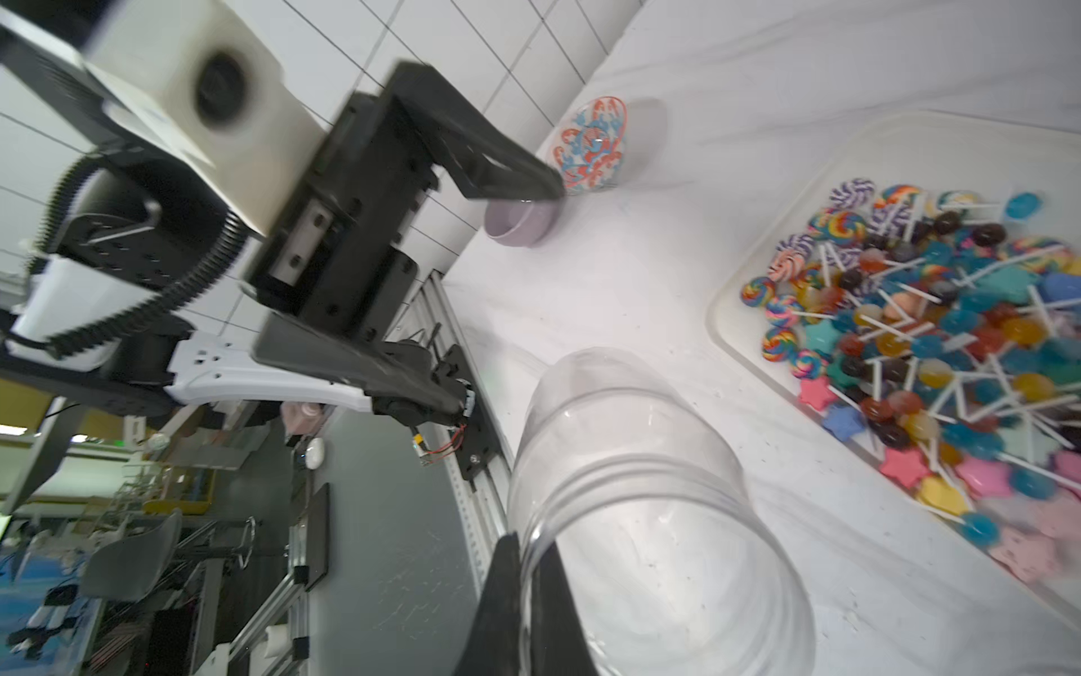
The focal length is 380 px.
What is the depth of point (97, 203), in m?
0.183
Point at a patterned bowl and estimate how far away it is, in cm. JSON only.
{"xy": [587, 151], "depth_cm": 52.9}
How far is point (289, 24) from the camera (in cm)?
46.7
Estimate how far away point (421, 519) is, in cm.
54.0
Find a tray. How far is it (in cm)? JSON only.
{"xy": [936, 151], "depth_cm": 28.1}
